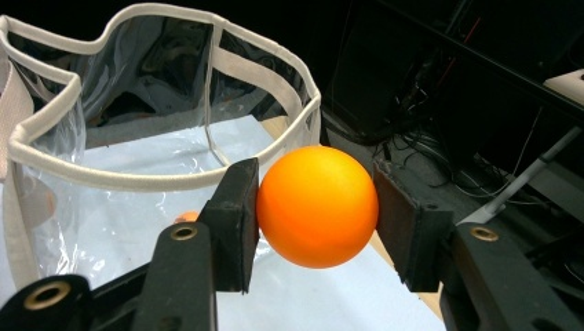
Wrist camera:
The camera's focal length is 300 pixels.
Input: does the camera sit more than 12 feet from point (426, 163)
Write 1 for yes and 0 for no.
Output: 0
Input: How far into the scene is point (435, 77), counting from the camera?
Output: About 5.8 feet
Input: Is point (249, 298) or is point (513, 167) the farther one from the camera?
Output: Point (513, 167)
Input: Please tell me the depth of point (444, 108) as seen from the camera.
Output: About 5.8 feet
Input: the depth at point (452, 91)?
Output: About 5.6 feet
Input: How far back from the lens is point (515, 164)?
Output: About 5.0 feet
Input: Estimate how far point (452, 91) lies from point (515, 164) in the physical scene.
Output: About 1.7 feet
